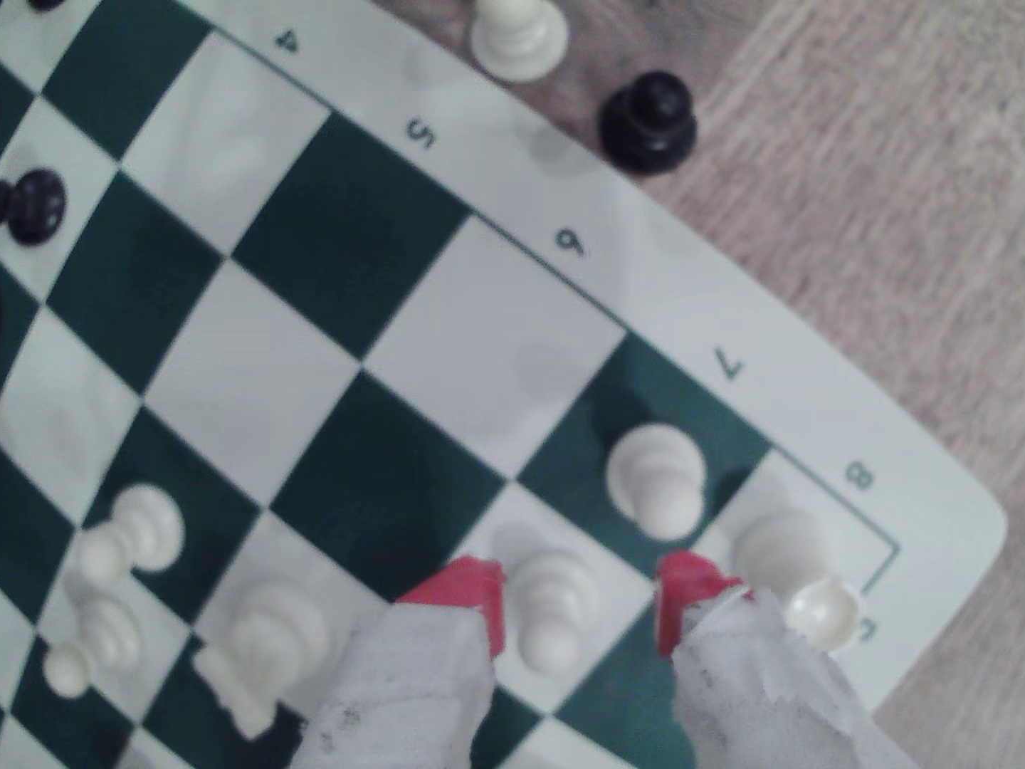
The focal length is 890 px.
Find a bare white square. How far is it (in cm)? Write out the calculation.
Pixel: (503, 332)
Edge pixels: (415, 288), (569, 407)
Span in pixels = sqrt((569 - 415)^2 + (407 - 288)^2) = 195 px
True span ≈ 3.7 cm
Depth = focal length * true span / span in pixels = 890 * 3.7 / 195 = 16.9 cm
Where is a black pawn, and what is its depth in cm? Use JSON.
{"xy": [648, 121], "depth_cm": 13.7}
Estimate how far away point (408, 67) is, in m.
0.161
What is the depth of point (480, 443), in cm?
17.0
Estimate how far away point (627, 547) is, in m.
0.172
